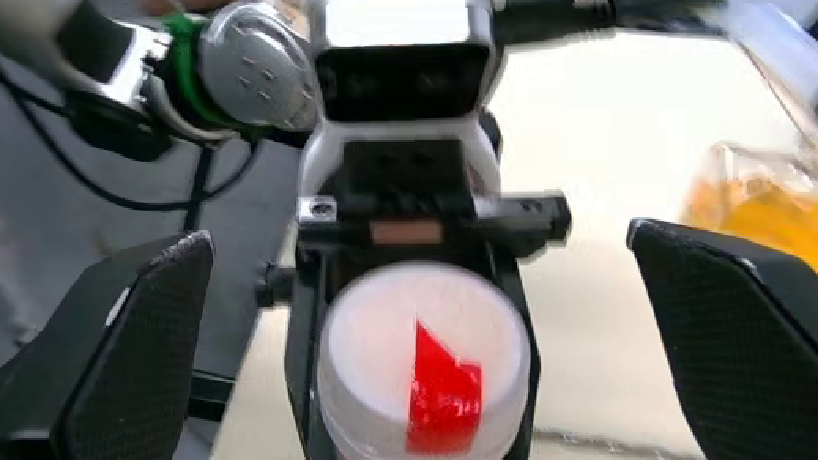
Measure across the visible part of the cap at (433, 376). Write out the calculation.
True span ≈ 3.6 cm
Edges: (319, 359), (527, 391)
Apparent span = √((527 − 319)² + (391 − 359)²) = 210 px
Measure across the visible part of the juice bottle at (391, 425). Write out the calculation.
True span ≈ 3.3 cm
Edges: (324, 417), (511, 441)
Apparent span = √((511 − 324)² + (441 − 417)²) = 189 px
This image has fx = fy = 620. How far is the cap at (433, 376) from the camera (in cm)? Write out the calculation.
Depth = focal length × true span ÷ apparent span = 620 × 3.6 ÷ 210 = 10.6 cm
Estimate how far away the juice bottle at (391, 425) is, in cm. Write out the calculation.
Depth = focal length × true span ÷ apparent span = 620 × 3.3 ÷ 189 = 10.8 cm
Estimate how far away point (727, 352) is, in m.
0.077
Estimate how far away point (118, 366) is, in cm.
6.6
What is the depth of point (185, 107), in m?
0.326
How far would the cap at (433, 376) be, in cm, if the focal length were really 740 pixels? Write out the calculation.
Depth = focal length × true span ÷ apparent span = 740 × 3.6 ÷ 210 = 12.7 cm
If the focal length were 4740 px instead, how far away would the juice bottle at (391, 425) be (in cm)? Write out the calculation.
Depth = focal length × true span ÷ apparent span = 4740 × 3.3 ÷ 189 = 82.8 cm
